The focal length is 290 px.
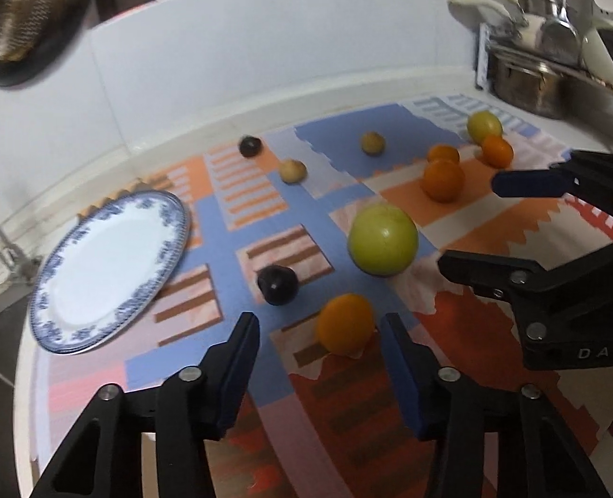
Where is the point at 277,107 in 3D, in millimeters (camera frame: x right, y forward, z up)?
(-45, 396, 211)

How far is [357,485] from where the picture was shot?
0.106 m

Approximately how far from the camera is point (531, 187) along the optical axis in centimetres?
13.8

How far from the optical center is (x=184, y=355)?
0.564ft

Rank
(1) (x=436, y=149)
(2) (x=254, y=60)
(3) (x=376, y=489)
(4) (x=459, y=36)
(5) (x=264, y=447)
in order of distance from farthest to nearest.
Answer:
(4) (x=459, y=36), (2) (x=254, y=60), (1) (x=436, y=149), (5) (x=264, y=447), (3) (x=376, y=489)

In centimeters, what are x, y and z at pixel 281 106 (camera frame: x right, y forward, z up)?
(-3.9, 39.9, 21.4)

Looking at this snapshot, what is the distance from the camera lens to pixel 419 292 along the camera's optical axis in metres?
0.182

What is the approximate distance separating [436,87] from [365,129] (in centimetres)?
26.2

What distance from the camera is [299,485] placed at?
0.110 m

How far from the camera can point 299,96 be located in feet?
1.310

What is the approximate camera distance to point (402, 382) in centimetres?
8.4

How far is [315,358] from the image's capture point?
6.37 inches

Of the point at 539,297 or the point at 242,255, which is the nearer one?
the point at 539,297

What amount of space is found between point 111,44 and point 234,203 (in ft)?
0.948

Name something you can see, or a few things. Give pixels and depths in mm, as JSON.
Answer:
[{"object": "dark plum", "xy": [276, 283], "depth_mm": 181}, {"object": "large green apple", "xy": [383, 238], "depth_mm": 174}, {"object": "empty blue-rimmed plate", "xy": [109, 265], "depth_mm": 245}, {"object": "orange", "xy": [345, 323], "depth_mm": 148}, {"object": "steel pot", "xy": [526, 84], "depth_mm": 375}]

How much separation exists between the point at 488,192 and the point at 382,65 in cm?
32.8

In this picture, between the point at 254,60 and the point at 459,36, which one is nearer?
the point at 254,60

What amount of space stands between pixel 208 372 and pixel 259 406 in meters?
0.081
